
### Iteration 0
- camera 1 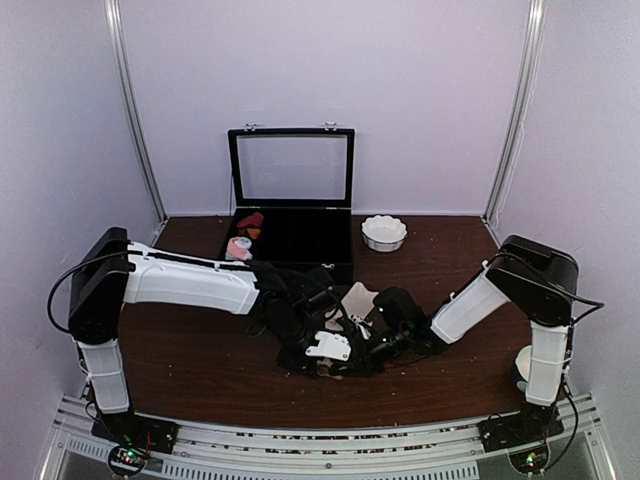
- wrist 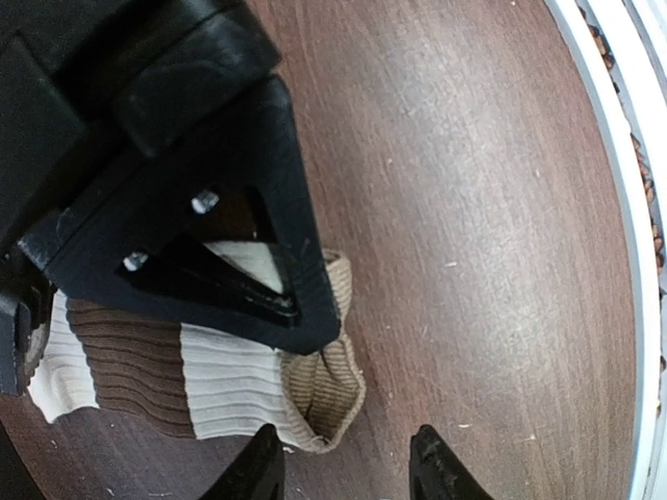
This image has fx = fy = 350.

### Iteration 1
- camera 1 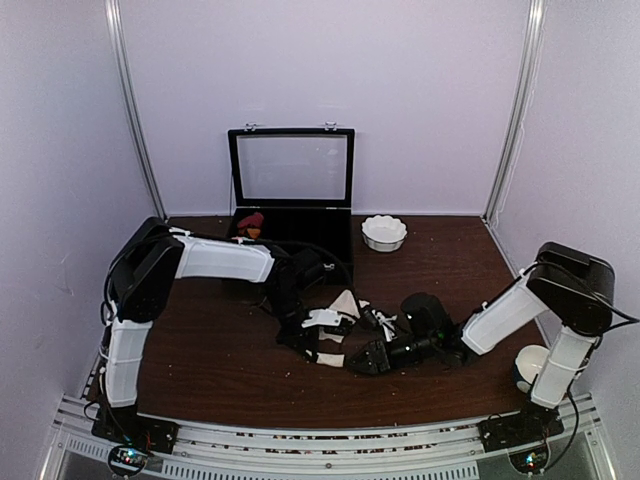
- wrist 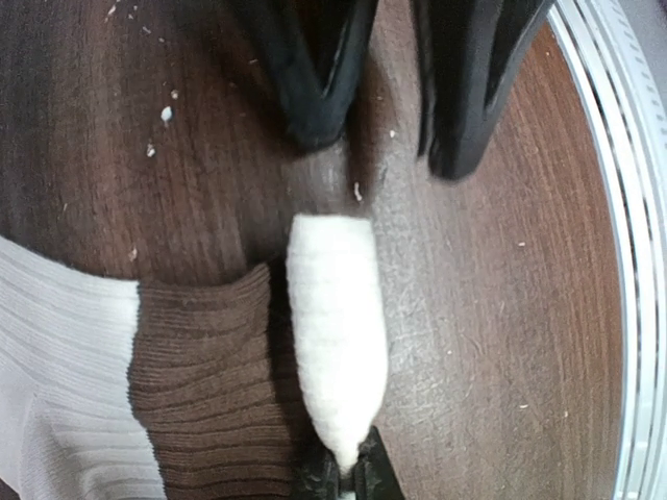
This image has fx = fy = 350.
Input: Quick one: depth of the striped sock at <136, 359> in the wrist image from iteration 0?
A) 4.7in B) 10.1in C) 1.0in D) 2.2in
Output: A
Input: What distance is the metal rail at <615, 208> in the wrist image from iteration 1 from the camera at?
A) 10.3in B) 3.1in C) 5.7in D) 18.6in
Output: C
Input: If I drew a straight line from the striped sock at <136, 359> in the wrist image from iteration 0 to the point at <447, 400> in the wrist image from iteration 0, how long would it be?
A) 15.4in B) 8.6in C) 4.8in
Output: C
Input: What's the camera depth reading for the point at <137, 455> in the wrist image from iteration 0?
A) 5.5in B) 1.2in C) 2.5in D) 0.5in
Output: A
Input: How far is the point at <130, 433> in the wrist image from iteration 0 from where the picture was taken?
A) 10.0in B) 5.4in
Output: B
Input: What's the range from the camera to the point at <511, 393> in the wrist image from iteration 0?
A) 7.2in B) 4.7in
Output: B
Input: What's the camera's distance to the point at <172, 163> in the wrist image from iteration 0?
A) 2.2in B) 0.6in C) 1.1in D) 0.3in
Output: A
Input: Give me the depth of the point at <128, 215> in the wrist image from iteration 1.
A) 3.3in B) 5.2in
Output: A
